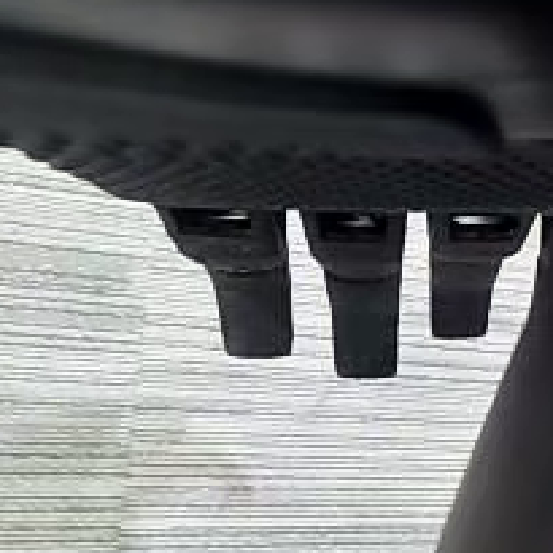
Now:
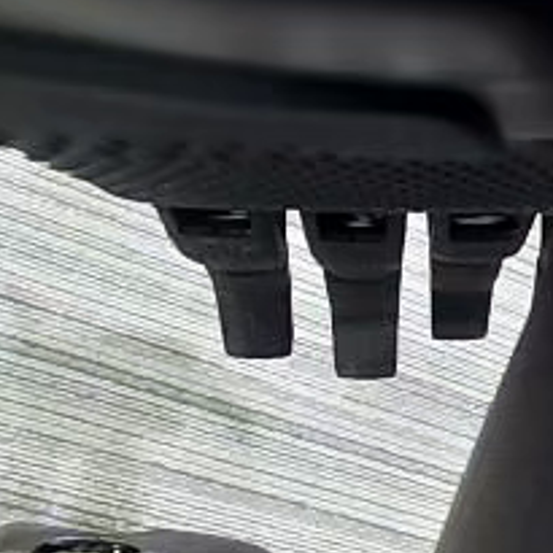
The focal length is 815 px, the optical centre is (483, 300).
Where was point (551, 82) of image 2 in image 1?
on the gripper
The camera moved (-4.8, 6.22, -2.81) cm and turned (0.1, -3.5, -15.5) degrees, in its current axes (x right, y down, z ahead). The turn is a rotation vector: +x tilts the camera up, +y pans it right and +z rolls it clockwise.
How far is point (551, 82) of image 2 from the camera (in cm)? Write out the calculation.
In image 1: it moves with the camera, so can't triangulate
Depth ≈ 6.2 cm
